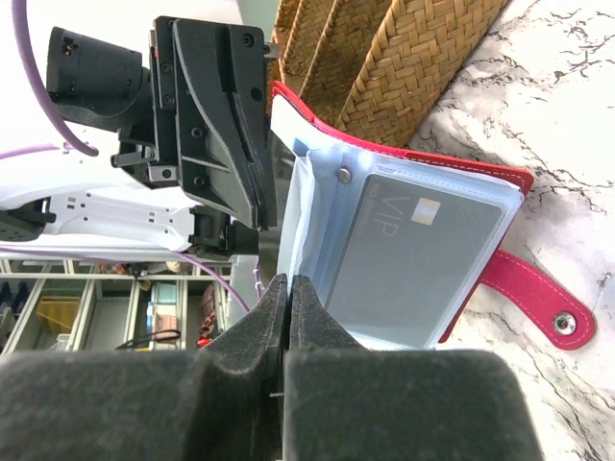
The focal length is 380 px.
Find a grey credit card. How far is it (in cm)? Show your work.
Position in the image: (417, 240)
Edges: (346, 243), (472, 284)
Span in pixels = sqrt((472 - 346)^2 + (284 - 243)^2) = 133 px
True span: about 5.4 cm
Depth = focal length * true span / span in pixels = 380 * 5.4 / 133 = 15.4 cm
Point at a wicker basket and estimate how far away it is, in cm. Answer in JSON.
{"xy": [370, 62], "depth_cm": 21.5}
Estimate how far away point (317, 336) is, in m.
0.085
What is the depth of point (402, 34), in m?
0.201
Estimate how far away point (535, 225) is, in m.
0.179
